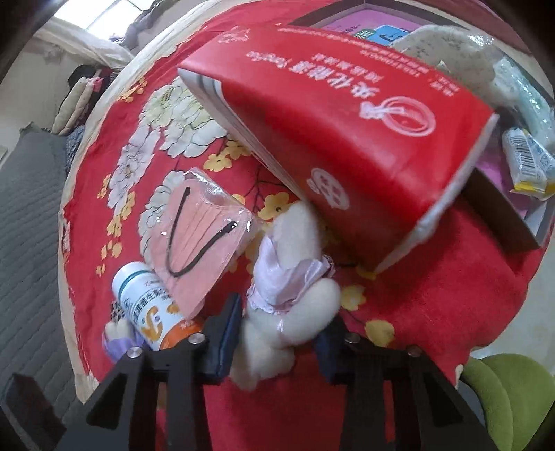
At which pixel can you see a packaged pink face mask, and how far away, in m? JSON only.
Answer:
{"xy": [201, 236], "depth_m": 0.138}

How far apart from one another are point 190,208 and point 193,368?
0.119 m

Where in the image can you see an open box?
[503,215]

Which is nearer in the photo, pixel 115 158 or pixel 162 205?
pixel 162 205

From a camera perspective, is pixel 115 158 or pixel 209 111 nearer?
pixel 209 111

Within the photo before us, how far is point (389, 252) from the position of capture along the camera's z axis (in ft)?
0.197

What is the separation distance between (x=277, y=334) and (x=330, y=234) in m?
0.065

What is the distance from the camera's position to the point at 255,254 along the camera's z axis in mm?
139

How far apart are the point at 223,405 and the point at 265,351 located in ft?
0.279

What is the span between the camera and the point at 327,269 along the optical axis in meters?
0.090

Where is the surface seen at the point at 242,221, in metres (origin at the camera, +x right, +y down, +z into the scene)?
(-0.019, -0.012, 0.126)

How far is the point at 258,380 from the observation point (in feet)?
0.325

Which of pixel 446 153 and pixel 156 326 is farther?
pixel 156 326

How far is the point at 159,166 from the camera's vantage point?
0.210 meters

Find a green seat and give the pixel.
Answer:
(513, 396)

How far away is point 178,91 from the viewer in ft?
0.834

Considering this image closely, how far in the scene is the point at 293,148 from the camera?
0.066 m

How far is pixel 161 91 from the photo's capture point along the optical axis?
28.2cm

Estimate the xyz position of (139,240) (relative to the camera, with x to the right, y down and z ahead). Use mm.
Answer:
(-153, -3, 205)

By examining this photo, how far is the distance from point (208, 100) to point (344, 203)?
4.01 inches

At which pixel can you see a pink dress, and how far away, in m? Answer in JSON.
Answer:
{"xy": [288, 288], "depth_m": 0.087}
